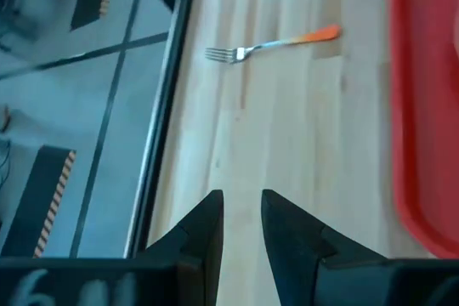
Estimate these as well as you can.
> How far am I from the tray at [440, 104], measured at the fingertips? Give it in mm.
The distance from the fingertips to the tray is 313 mm.
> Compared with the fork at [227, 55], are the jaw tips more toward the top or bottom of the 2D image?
The jaw tips are closer to the bottom edge than the fork at [227, 55].
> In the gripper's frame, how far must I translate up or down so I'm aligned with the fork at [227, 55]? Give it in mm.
The up/down move of the end effector in its own frame that lines it up with the fork at [227, 55] is 55 mm up.
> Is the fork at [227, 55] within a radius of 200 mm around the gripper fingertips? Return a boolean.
False
